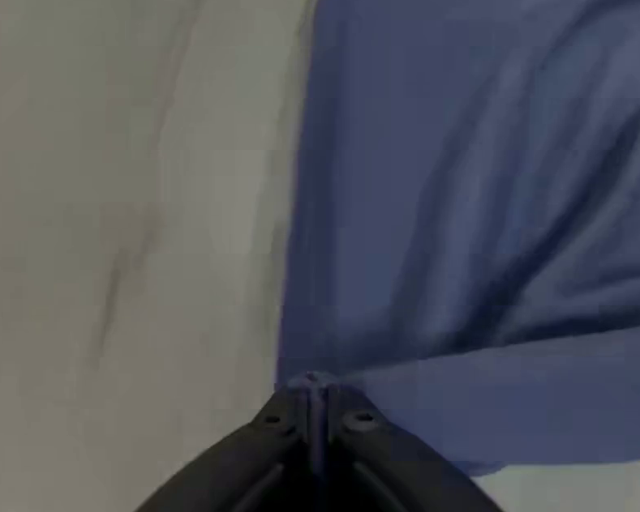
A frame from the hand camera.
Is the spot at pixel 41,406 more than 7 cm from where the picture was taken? yes
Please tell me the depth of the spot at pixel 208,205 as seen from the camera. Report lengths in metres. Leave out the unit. 0.185
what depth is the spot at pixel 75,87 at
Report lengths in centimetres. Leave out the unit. 21.7
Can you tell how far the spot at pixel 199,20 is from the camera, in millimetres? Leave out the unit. 230
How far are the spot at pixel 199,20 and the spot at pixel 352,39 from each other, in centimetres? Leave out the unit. 8.9
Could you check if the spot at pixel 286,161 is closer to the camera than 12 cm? no
